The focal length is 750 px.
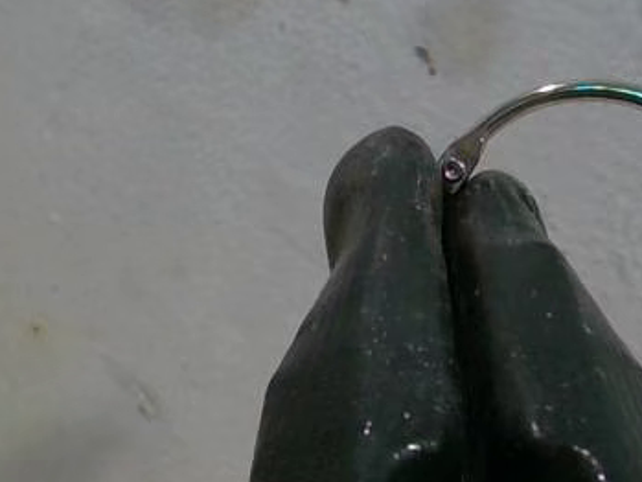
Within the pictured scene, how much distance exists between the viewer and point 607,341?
0.215 feet

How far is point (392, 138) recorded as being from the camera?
0.101 m

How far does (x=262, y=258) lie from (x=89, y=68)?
10.4 centimetres

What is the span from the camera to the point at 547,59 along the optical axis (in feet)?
0.558

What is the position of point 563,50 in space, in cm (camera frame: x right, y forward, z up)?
(5.6, 16.7, 4.4)

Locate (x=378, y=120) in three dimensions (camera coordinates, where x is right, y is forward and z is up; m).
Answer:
(0.016, 0.205, 0.033)

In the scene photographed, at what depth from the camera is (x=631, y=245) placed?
0.546 ft

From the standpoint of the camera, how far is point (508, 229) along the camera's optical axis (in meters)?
0.081

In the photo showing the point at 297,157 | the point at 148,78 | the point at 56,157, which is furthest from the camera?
the point at 56,157

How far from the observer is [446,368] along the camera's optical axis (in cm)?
6.4

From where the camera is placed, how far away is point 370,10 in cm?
19.9

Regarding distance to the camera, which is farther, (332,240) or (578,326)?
(332,240)

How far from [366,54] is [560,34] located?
0.056 metres

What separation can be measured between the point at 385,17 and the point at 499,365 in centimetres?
15.0

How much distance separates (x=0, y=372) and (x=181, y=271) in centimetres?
15.0

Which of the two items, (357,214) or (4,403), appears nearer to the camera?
(357,214)

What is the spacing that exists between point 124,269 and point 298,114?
10.7 centimetres

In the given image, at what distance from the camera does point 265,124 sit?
0.231m

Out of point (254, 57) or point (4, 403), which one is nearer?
point (254, 57)

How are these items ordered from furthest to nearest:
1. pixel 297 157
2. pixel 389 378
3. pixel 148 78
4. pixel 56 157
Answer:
pixel 56 157, pixel 148 78, pixel 297 157, pixel 389 378

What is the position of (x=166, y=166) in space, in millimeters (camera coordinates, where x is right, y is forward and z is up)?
(-53, 264, 26)

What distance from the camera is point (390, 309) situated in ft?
0.221

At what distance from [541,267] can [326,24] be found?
15.3cm
